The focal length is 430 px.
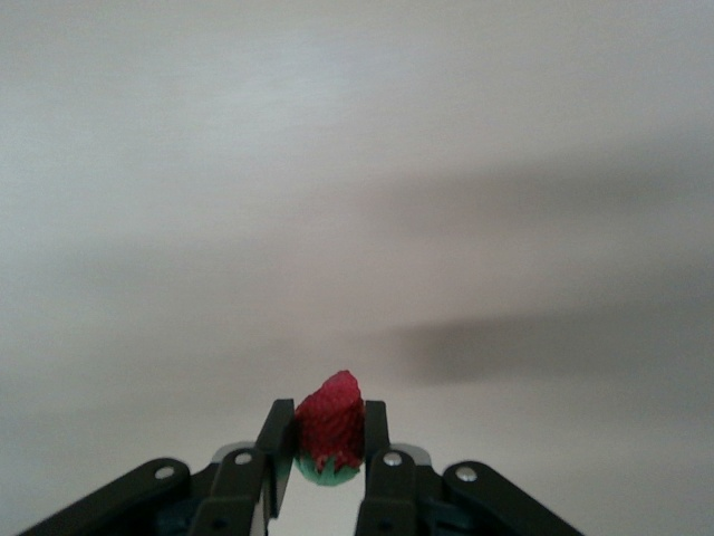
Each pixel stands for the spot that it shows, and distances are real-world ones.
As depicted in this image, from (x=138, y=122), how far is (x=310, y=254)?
11.8cm

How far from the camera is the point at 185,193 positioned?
0.789 ft

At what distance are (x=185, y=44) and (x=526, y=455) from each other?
0.291 m

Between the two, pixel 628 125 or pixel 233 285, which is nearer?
pixel 628 125

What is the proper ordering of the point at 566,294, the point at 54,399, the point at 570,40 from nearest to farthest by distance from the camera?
the point at 570,40 < the point at 566,294 < the point at 54,399

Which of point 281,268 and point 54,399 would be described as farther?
point 54,399

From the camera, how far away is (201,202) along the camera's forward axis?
24.0cm

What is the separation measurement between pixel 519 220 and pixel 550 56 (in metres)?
0.074

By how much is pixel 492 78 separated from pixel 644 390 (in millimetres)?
179

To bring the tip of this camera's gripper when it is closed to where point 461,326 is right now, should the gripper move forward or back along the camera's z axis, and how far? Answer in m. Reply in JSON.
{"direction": "forward", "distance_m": 0.071}

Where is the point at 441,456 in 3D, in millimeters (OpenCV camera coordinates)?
(49, 113, 261)

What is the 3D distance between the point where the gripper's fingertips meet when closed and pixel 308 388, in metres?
0.102

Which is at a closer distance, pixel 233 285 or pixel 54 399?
pixel 233 285

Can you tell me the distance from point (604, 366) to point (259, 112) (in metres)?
0.224

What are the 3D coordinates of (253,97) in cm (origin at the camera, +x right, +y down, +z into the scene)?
(-5.4, -8.7, 21.8)

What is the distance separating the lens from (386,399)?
256 millimetres

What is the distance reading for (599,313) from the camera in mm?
219

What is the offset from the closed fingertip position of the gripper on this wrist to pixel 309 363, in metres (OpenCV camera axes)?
(-0.019, -0.004, 0.094)

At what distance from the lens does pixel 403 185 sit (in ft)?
0.716

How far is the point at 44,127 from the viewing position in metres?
0.244

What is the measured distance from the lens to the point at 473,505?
3.87 inches

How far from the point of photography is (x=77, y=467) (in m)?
0.319

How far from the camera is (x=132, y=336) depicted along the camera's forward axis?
0.275m

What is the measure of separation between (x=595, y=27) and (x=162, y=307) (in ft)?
0.885

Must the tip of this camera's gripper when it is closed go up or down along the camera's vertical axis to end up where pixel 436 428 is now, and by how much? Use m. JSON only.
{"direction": "down", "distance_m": 0.034}

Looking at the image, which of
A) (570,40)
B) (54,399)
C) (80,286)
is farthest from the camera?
(54,399)

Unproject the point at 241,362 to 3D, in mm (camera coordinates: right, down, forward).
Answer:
(-73, 57, 266)
